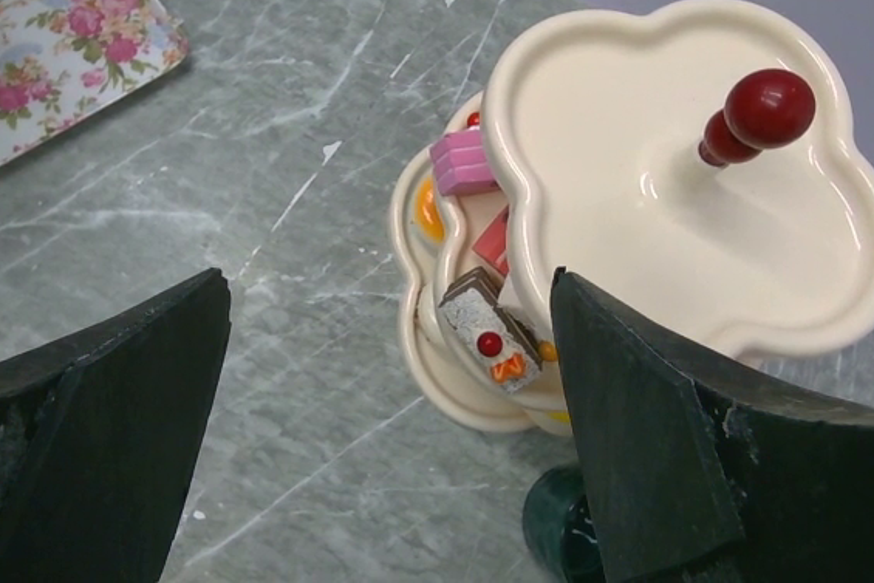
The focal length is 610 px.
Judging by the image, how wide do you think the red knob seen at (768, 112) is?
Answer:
From the image, the width of the red knob seen at (768, 112) is estimated at 2.7cm.
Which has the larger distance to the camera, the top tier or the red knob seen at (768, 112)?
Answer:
Between the top tier and the red knob seen at (768, 112), the more distant from the lens is the top tier.
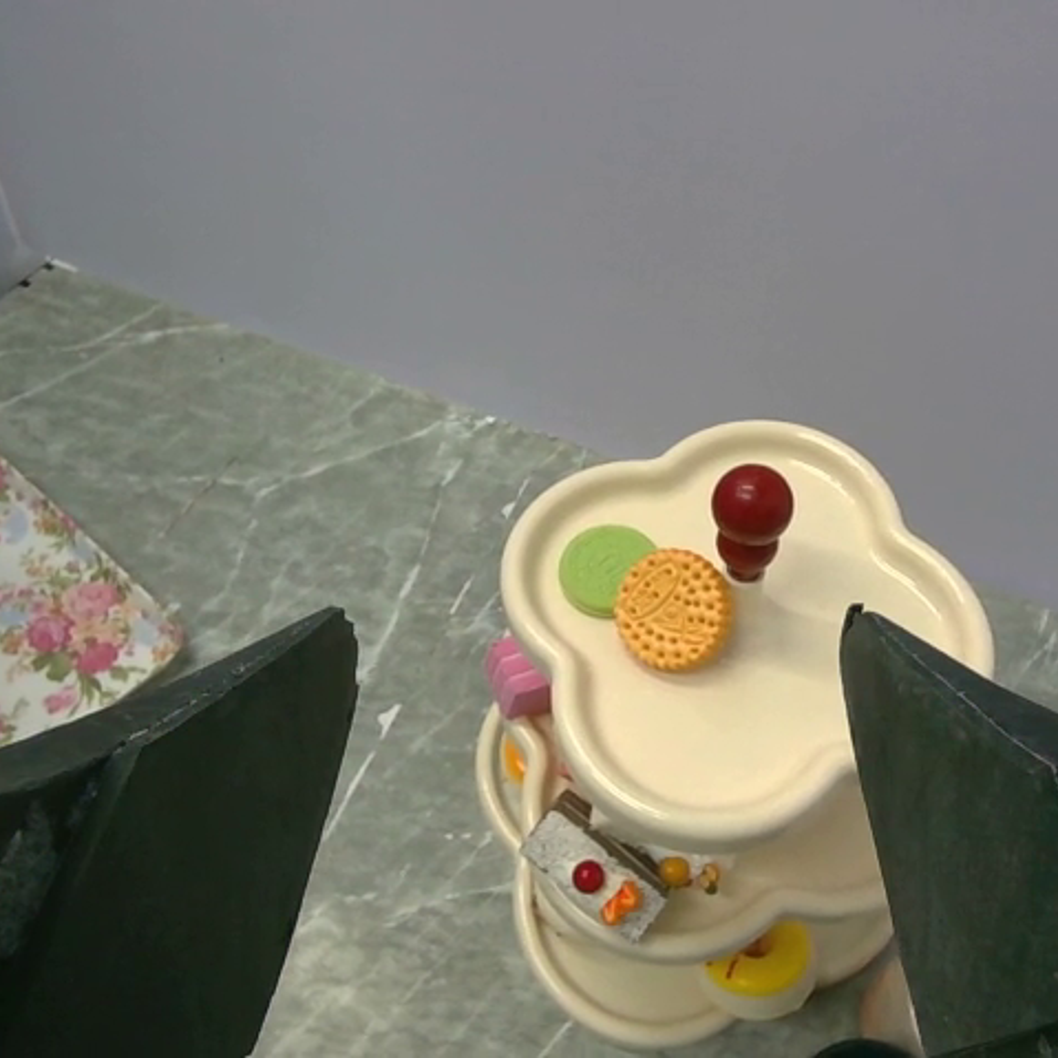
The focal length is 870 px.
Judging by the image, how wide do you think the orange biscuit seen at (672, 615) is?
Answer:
From the image, the width of the orange biscuit seen at (672, 615) is estimated at 4.8cm.
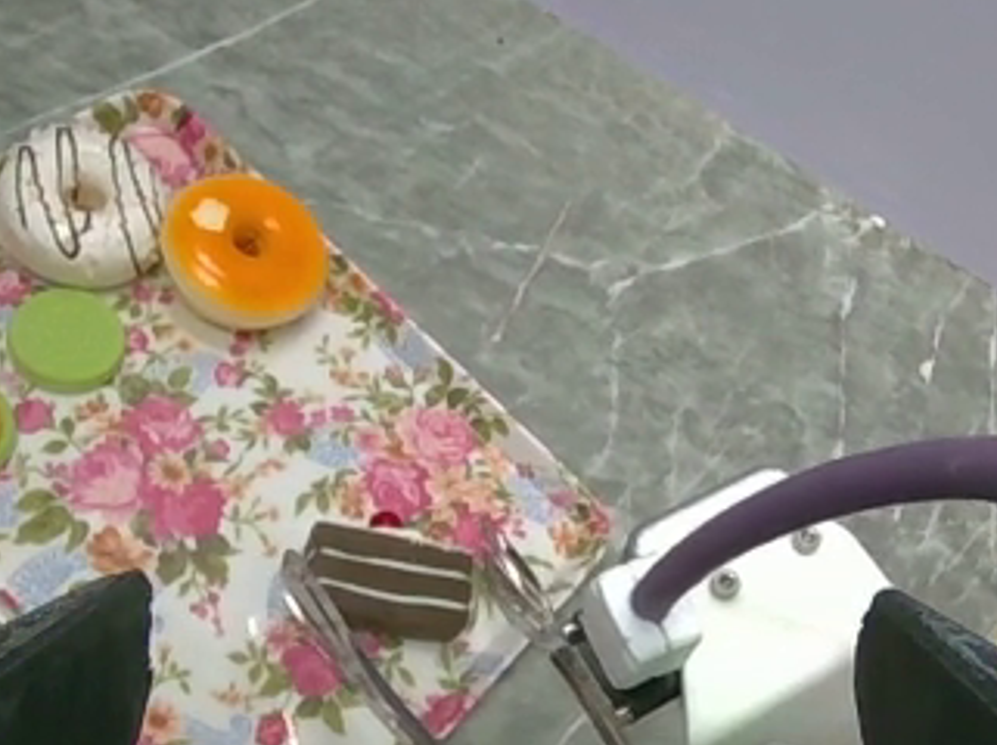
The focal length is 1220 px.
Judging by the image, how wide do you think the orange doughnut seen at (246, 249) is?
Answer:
From the image, the width of the orange doughnut seen at (246, 249) is estimated at 6.8cm.
